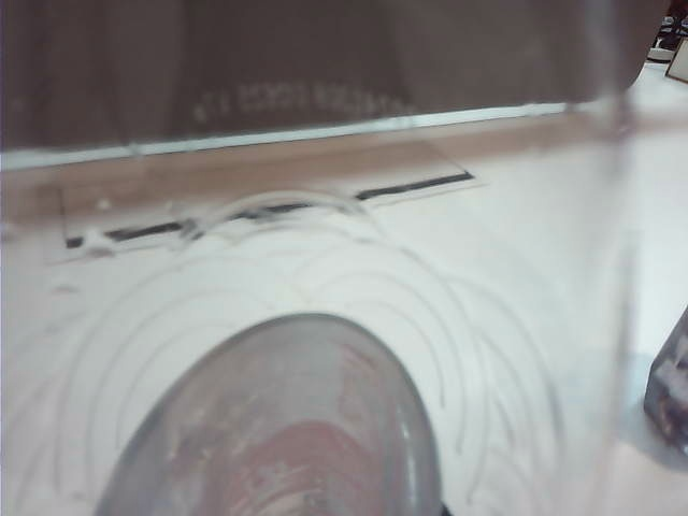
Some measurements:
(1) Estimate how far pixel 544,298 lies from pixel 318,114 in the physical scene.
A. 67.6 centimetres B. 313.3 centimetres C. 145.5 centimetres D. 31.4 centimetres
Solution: D
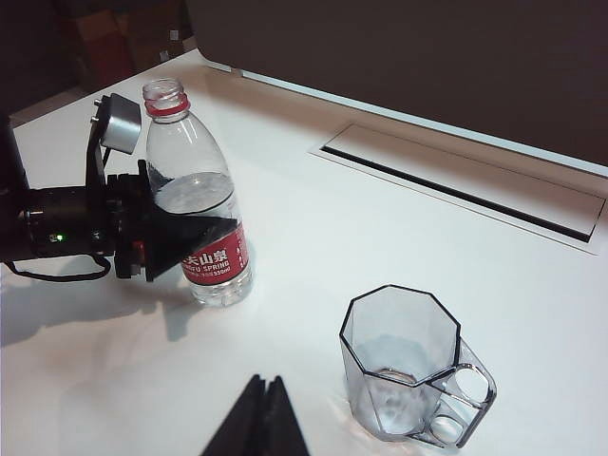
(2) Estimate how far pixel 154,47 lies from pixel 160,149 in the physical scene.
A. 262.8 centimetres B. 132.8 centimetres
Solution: A
